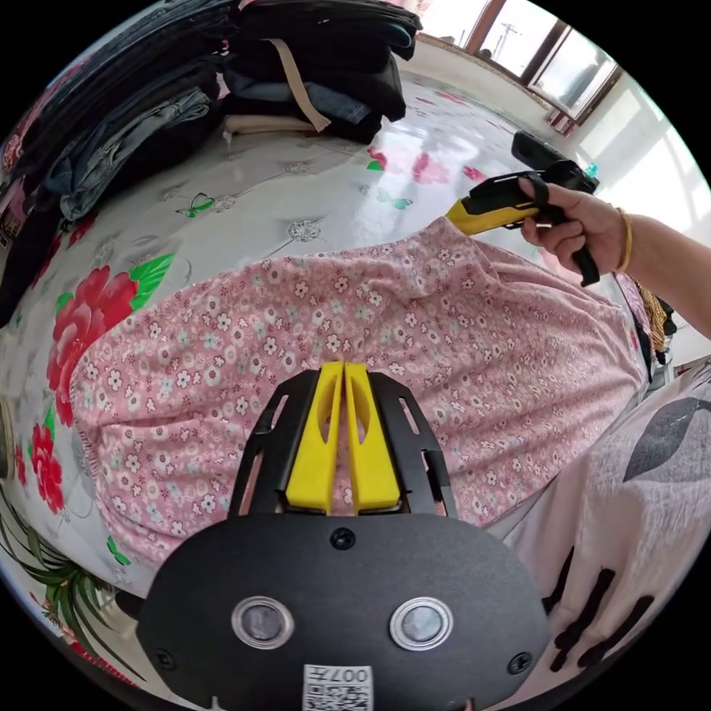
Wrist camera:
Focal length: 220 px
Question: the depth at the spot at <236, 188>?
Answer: roughly 23.9 centimetres

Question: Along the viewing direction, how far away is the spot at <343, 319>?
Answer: roughly 19.0 centimetres

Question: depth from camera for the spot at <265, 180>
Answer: roughly 25.0 centimetres

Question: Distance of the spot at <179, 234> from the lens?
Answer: roughly 20.5 centimetres

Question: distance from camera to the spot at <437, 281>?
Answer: roughly 20.8 centimetres

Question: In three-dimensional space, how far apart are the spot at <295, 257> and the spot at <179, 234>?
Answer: roughly 18.2 centimetres

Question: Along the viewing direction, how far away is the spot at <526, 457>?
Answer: roughly 19.0 centimetres

